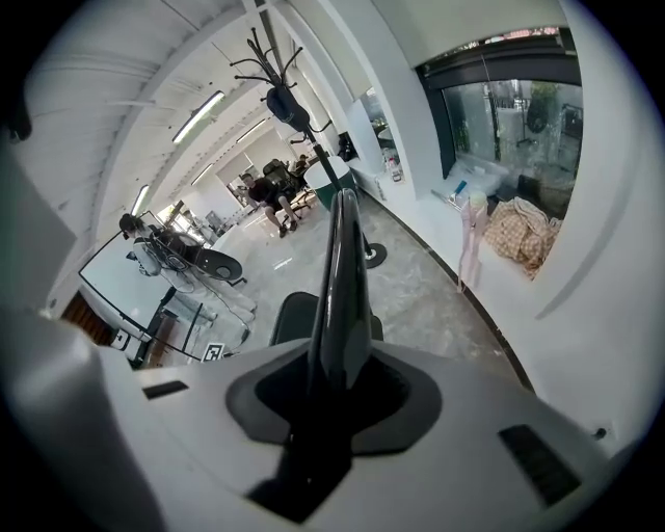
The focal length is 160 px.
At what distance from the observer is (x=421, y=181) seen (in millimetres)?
839

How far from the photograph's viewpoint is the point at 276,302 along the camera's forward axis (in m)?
1.644

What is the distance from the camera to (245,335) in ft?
4.932

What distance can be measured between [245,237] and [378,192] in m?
3.160

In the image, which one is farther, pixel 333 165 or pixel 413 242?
pixel 333 165

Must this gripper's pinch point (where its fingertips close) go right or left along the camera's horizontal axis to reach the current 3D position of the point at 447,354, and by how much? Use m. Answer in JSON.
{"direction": "right", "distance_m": 0.620}

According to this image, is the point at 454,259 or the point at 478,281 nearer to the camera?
the point at 478,281

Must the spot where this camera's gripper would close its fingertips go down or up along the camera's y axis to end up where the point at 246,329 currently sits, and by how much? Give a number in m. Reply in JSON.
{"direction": "down", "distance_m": 0.683}

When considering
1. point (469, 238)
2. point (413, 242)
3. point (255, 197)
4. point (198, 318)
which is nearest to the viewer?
point (469, 238)

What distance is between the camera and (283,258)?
225.2 cm

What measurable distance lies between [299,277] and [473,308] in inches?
61.64

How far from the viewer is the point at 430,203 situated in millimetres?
850

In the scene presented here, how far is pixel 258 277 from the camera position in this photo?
2.234 m

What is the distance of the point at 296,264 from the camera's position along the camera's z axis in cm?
196.3

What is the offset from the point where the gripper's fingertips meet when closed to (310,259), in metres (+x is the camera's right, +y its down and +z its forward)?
(-0.273, -0.102, 1.785)

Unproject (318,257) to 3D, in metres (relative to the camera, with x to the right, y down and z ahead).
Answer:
(-0.174, -0.072, 1.837)

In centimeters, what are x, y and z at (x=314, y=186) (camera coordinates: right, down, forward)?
(-25.9, -104.8, 202.1)

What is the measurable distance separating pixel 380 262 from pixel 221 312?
5.425 ft

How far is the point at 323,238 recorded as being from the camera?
2071 mm

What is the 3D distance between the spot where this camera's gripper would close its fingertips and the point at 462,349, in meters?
0.970

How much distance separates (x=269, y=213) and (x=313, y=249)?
4.253ft

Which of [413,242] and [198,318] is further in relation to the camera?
[198,318]

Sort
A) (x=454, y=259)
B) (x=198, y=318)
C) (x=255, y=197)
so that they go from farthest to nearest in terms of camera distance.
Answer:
(x=255, y=197)
(x=198, y=318)
(x=454, y=259)

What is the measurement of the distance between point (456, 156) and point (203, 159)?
258.44 inches

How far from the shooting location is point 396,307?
100.1 cm

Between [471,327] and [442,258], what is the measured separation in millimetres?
481

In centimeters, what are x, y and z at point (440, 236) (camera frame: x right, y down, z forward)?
(66.2, -16.7, 86.6)
